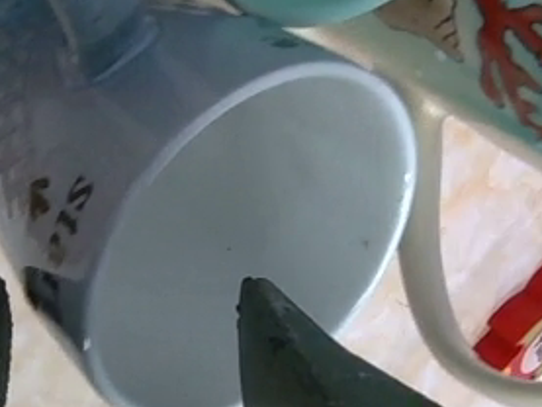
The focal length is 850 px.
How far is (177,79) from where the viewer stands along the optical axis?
0.393 feet

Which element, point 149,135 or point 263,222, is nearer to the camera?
point 149,135

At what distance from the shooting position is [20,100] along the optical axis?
0.138 m

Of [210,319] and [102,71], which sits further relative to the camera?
[210,319]

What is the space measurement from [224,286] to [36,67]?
0.054 meters

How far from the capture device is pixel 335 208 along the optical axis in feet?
0.518

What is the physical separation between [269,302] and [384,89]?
3.8cm

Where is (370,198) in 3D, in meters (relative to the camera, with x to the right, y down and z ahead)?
(0.017, -0.001, 0.155)

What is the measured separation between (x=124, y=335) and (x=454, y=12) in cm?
10.4

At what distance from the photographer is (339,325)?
165 mm

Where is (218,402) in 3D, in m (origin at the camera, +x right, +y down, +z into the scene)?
(-0.010, 0.036, 0.155)

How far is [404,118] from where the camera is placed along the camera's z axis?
143 mm

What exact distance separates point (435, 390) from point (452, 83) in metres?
0.271

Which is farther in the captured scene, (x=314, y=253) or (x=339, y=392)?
(x=314, y=253)

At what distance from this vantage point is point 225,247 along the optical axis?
0.159 meters

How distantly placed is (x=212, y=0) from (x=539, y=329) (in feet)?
0.934

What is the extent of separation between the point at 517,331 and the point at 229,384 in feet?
1.003

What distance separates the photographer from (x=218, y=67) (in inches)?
4.76

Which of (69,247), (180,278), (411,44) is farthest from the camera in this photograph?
(411,44)

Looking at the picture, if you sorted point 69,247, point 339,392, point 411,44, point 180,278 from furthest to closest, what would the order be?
point 411,44
point 180,278
point 69,247
point 339,392

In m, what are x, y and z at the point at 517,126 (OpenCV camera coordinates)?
(0.051, -0.017, 0.191)

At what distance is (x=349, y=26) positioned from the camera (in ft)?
0.731

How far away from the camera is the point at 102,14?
120mm
